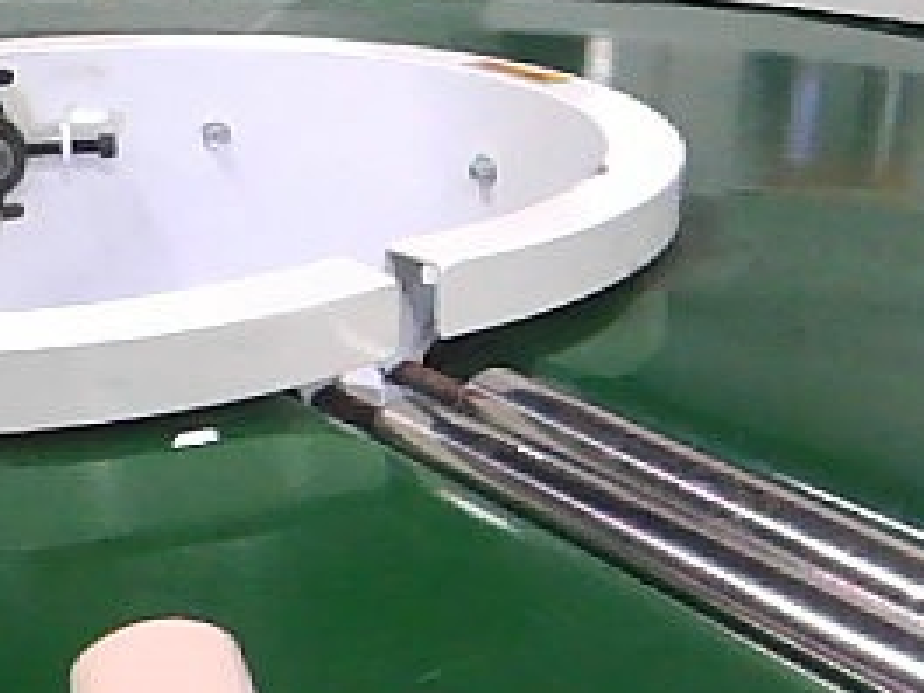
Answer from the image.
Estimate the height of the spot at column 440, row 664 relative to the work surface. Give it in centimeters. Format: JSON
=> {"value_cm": 0.0}
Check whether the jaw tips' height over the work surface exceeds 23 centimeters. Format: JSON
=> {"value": false}
